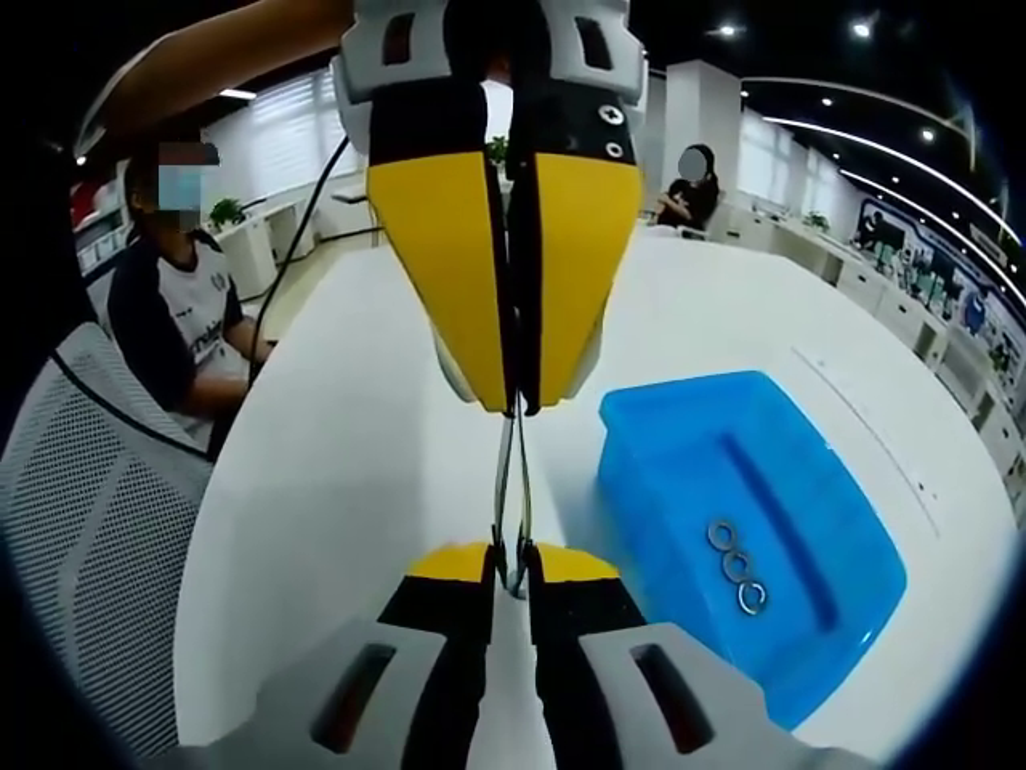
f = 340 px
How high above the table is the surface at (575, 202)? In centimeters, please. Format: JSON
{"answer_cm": 14.5}
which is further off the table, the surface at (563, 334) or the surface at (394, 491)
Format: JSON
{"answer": "surface at (563, 334)"}
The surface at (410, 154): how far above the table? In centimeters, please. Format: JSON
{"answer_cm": 15.4}
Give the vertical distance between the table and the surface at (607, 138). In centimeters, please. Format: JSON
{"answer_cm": 15.8}
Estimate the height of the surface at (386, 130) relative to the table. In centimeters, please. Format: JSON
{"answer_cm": 16.0}
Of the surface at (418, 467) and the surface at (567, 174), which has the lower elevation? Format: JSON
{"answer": "surface at (418, 467)"}
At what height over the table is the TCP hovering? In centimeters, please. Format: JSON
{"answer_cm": 2.5}
